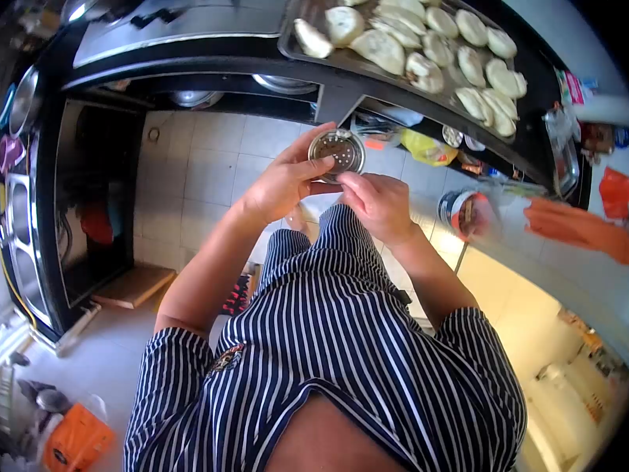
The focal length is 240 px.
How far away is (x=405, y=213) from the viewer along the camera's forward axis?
0.34m

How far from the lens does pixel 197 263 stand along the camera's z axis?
292 mm

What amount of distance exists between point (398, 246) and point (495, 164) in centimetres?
105.7

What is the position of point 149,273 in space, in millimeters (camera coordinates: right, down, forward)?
(-1081, 244, 1310)

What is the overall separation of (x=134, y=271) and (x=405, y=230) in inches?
64.44

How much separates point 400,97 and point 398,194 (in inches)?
15.49

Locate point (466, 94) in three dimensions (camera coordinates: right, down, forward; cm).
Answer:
(36.0, -32.5, 40.4)

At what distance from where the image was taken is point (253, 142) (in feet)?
3.86

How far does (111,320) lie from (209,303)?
3.540 feet

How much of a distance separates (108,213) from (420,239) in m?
1.50

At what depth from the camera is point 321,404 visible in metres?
0.16

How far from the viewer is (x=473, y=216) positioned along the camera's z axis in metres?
1.15

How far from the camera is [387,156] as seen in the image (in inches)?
47.99

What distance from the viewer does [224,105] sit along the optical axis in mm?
1026

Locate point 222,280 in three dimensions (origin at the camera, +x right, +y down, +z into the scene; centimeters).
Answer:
(-12.5, 6.1, 31.0)

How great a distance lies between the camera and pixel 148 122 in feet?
3.45

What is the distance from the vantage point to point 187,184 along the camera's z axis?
1.22m
